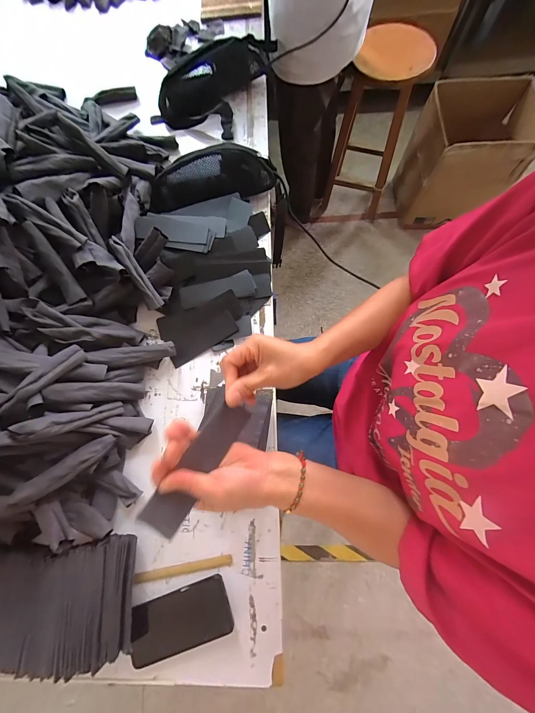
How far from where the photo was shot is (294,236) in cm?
152.3

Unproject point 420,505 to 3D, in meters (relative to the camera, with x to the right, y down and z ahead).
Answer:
(0.155, 0.152, 0.284)

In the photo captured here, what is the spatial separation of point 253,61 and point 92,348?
2.588ft

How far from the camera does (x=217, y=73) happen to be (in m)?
0.687

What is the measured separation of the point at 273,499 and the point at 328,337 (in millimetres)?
202

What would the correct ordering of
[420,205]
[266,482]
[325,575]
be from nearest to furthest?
[266,482] → [325,575] → [420,205]

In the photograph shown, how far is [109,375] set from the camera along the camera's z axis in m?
0.508

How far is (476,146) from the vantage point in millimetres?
1046

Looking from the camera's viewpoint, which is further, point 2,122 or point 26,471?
point 2,122

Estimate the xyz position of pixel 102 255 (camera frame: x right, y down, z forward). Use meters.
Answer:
(-0.312, -0.192, 0.528)

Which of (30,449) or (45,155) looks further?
(45,155)

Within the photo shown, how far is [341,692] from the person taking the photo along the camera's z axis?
39.73 inches

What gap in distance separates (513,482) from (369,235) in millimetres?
1543

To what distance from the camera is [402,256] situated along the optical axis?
4.625 ft

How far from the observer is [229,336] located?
559 mm

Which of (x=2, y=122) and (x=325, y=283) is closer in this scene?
(x=2, y=122)

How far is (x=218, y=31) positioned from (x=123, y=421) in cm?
108.0

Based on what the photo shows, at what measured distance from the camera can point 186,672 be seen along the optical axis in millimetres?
420

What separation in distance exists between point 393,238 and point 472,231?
1363 mm

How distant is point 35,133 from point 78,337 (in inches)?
16.22

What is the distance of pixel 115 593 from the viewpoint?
437mm

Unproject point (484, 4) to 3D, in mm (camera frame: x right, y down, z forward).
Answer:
(1093, -1774, 1402)

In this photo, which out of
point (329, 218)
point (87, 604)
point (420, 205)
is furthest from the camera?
point (329, 218)
